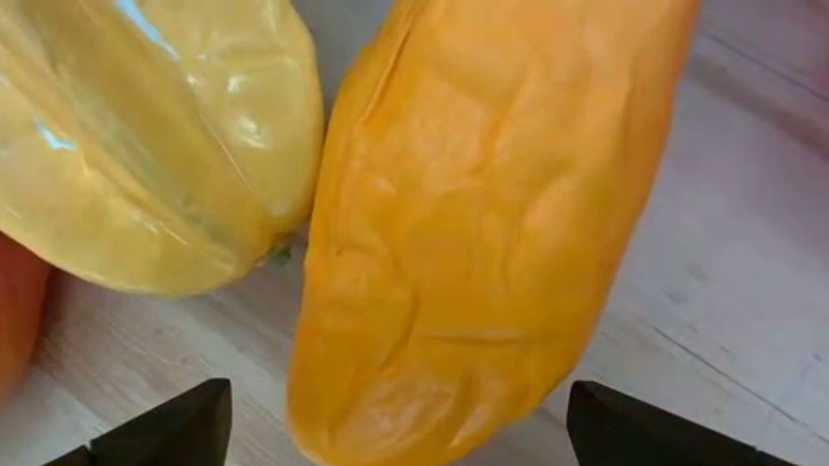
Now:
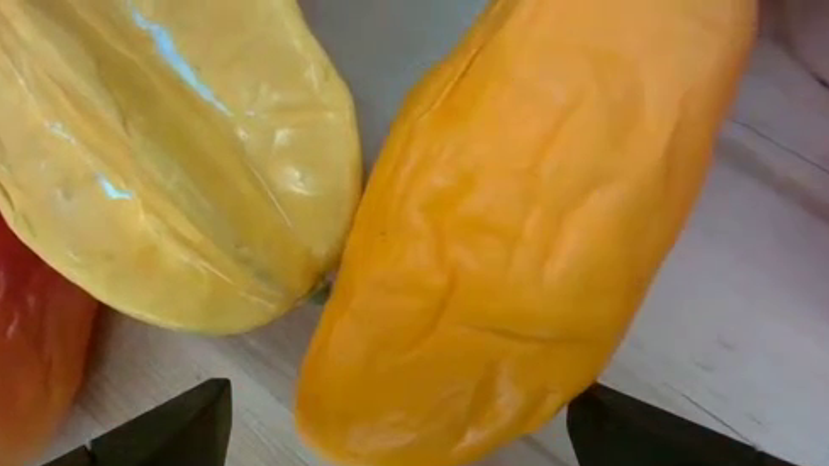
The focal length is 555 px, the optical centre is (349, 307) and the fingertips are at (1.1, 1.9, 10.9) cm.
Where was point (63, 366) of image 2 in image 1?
[13, 327]
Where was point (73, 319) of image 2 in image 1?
[22, 277]
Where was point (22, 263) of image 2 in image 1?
out of view
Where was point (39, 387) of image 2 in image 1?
out of view
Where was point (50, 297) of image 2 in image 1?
out of view
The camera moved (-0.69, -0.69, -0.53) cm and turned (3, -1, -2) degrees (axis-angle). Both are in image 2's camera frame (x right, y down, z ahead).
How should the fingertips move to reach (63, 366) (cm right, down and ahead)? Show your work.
Same point in image 1: (13, 327)
Lens distortion: small
With the camera's turn undone = (13, 327) rotated by (-3, 1, 2) degrees = (24, 344)
Shift in x = 24 − 63 = -39 px
Pixels from centre = 24 − 349 = -325 px
Depth = (focal length × move right − pixels from centre × move ahead) / shift = (555 × (-0.69) − (-325) × (-0.53)) / (-39) = (-382.95 − 172.25) / (-39) = -555.2 / (-39) = 14.2 cm
Right of the camera = (x − centre x) × depth / focal length = (63 − 349) × 14.2 / 555 = -7.3 cm
Down from the camera = (y − centre y) × depth / focal length = (366 − 307) × 14.2 / 555 = 1.5 cm
Offset = (right, down, depth) − fingertips = (-7.3, 1.5, 14.2) − (1.1, 1.9, 10.9) = (-8.4, -0.4, 3.3) cm
Between the fingers? no
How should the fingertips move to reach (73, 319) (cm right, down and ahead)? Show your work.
Same point in image 1: (22, 277)
Lens distortion: small
With the camera's turn undone = (22, 277) rotated by (-3, 1, 2) degrees = (36, 295)
Shift in x = 36 − 73 = -37 px
Pixels from centre = 36 − 349 = -313 px
Depth = (focal length × move right − pixels from centre × move ahead) / shift = (555 × (-0.69) − (-313) × (-0.53)) / (-37) = (-382.95 − 165.89) / (-37) = -548.84 / (-37) = 14.8 cm
Right of the camera = (x − centre x) × depth / focal length = (73 − 349) × 14.8 / 555 = -7.4 cm
Down from the camera = (y − centre y) × depth / focal length = (319 − 307) × 14.8 / 555 = 0.3 cm
Offset = (right, down, depth) − fingertips = (-7.4, 0.3, 14.8) − (1.1, 1.9, 10.9) = (-8.5, -1.6, 3.9) cm
Between the fingers? no
